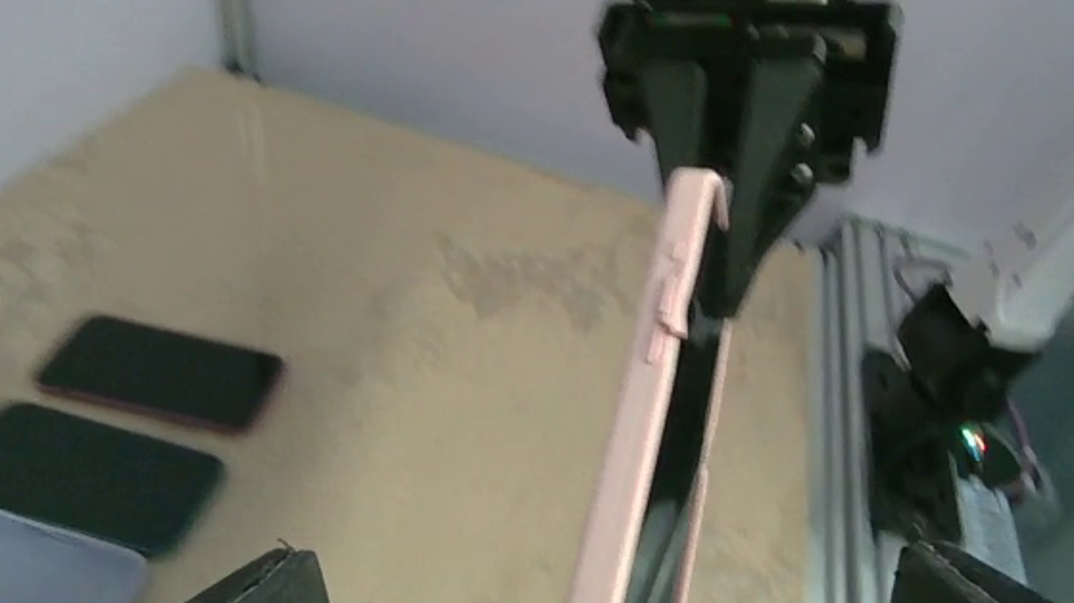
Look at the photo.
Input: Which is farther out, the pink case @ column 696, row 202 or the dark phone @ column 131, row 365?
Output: dark phone
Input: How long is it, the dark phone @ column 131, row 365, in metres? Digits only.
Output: 0.14
